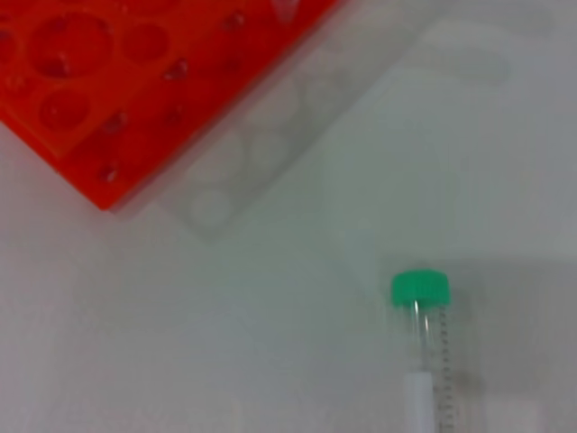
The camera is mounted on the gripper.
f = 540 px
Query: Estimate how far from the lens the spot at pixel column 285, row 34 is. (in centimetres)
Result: around 21.5 cm
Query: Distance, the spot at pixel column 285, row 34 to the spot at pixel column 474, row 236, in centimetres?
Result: around 10.7 cm
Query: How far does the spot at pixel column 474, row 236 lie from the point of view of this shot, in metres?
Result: around 0.206 m
